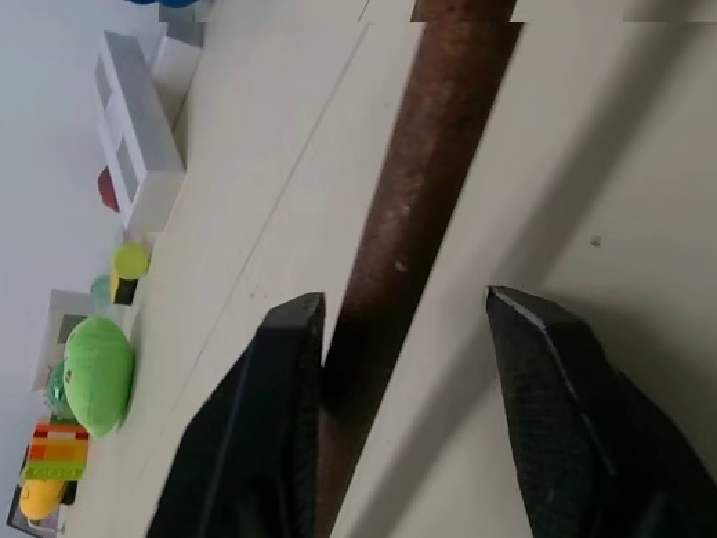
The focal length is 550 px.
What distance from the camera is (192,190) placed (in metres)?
0.40

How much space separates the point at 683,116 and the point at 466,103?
46 millimetres

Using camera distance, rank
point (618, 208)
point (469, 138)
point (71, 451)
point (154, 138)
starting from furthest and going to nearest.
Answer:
point (71, 451) → point (154, 138) → point (618, 208) → point (469, 138)

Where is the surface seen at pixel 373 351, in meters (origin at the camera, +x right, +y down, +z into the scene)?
(0.003, 0.013, 0.089)

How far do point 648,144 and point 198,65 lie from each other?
44.9 centimetres

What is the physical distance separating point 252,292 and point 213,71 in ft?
0.77

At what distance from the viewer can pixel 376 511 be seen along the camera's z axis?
5.66 inches

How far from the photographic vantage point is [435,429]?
128 millimetres

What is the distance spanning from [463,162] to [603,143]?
4.3 centimetres

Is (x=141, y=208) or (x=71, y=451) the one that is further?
(x=71, y=451)

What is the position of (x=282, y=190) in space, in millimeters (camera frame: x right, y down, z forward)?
(-34, -36, 245)

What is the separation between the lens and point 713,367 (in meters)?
0.08

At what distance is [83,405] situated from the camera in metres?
0.44

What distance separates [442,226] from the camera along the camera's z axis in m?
0.08

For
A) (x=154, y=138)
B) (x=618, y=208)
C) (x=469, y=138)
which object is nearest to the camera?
(x=469, y=138)

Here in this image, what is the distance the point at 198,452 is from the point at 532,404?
0.05 m

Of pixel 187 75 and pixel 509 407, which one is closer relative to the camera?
pixel 509 407

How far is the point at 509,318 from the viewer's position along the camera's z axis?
90 millimetres

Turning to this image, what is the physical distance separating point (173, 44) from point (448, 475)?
1.472ft

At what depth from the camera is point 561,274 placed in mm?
108

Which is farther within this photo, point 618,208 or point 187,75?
point 187,75

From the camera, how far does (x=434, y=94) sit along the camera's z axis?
7.5 cm

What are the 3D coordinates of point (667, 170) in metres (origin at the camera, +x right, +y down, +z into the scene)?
(0.054, -0.017, 0.094)
